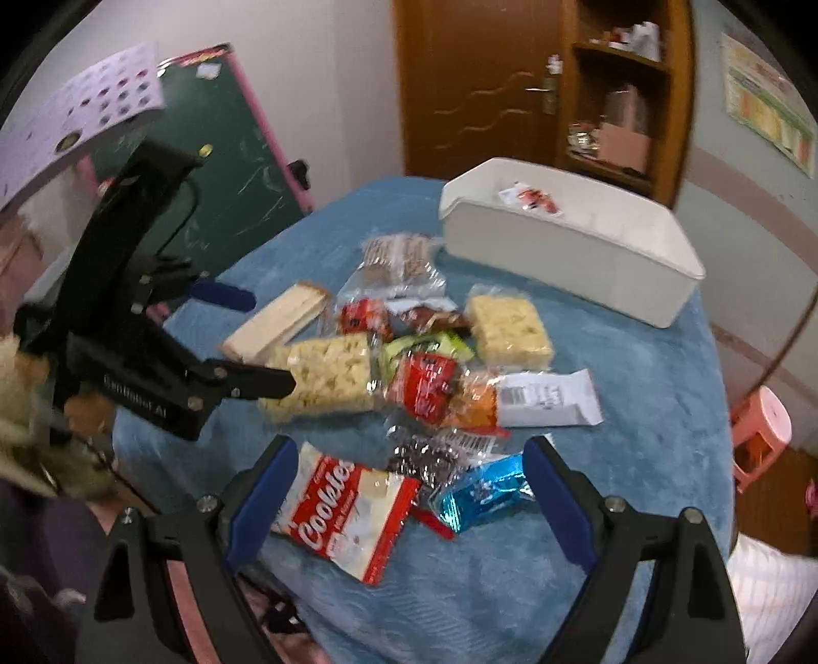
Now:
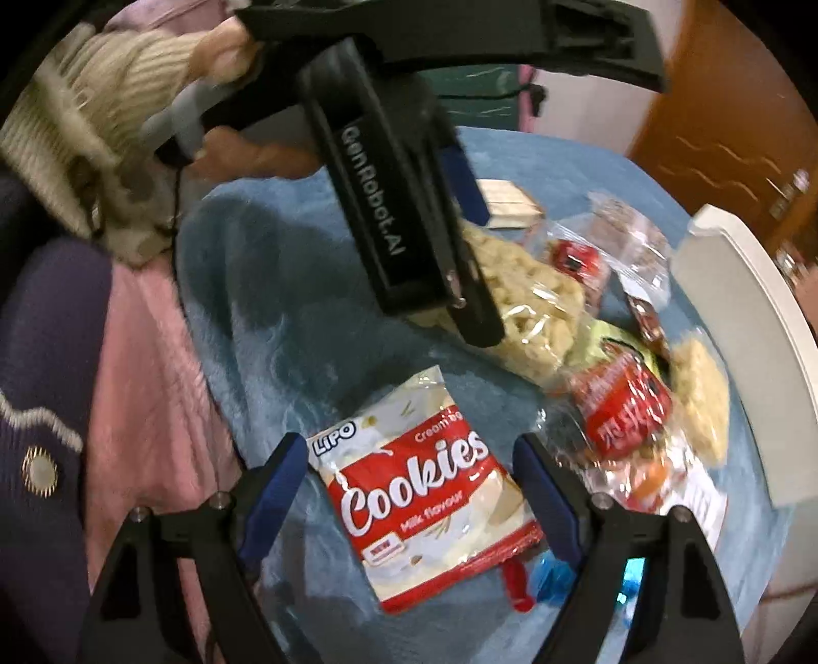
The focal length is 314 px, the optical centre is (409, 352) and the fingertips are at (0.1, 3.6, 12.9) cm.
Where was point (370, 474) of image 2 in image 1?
[304, 512]
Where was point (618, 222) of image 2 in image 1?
[377, 261]
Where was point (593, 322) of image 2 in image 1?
[382, 348]
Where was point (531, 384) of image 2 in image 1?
[369, 412]
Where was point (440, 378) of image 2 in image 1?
[310, 446]
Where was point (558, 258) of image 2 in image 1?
[344, 324]
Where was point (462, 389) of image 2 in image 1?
[330, 443]
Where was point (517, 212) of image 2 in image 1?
[309, 308]
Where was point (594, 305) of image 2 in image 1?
[383, 334]
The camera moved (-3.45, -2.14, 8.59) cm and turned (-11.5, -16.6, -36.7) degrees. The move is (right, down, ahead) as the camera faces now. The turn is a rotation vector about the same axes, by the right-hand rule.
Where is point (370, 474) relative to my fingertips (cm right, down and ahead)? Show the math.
Same point in image 1: (304, 512)
Lens distortion: significant, but it mostly cancels in the depth
Without the rotation = (304, 512) rotated by (11.5, 16.6, 36.7) degrees = (351, 379)
Parallax in y = 379 − 474 = -95 px
Pixels from centre = 379 − 352 = 27 px
Depth = (focal length × move down − pixels from centre × move ahead) / parallax = (314 × (-2.14) − 27 × 8.59) / (-95) = (-671.96 − 231.93) / (-95) = -903.89 / (-95) = 9.5 cm
Right of the camera ≈ -1.3 cm
Down from the camera ≈ 3.9 cm
Offset = (right, down, depth) − fingertips = (-1.3, 3.9, 9.5) − (0.1, 3.6, 12.9) = (-1.4, 0.3, -3.4) cm
Between the fingers? maybe
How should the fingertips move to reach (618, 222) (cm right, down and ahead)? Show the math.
Same point in image 1: (377, 261)
Lens distortion: too large to triangulate
Depth by eye ≈ 18.7 cm
Right of the camera ≈ 16.2 cm
Down from the camera ≈ -10.0 cm
Offset = (right, down, depth) − fingertips = (16.2, -10.0, 18.7) − (0.1, 3.6, 12.9) = (16.1, -13.6, 5.8) cm
Between the fingers? no
